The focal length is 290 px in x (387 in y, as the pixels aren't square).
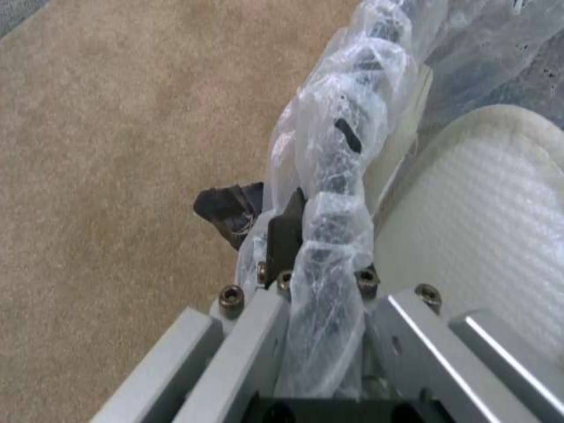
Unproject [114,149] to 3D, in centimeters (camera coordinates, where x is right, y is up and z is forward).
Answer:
(-24.5, 7.1, 41.9)

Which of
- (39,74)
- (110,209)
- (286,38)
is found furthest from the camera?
(286,38)

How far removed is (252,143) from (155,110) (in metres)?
0.159

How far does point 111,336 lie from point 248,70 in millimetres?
390

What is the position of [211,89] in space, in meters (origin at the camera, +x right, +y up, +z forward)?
(-0.122, 0.162, 0.496)

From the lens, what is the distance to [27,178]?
14.87 inches

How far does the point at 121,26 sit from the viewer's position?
1.663 feet

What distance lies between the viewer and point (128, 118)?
1.452 feet

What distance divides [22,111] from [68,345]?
0.279 metres

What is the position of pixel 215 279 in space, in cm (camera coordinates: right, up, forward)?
(-8.8, -6.6, 37.9)

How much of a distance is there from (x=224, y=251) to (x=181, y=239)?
0.194ft

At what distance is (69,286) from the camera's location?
34.0cm

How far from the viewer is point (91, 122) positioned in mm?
427

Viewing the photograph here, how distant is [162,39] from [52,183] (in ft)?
0.865

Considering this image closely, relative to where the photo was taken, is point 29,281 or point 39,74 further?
point 39,74

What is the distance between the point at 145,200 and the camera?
40.0cm

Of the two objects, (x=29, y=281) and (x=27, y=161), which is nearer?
(x=29, y=281)

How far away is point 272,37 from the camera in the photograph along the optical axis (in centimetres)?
57.6

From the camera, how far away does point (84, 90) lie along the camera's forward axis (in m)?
0.445

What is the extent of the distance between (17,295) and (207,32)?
0.428 meters

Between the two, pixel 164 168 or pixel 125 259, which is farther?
pixel 164 168

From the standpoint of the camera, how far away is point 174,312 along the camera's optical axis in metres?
0.354

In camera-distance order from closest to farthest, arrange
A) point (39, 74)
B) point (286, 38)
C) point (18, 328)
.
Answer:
point (18, 328) < point (39, 74) < point (286, 38)
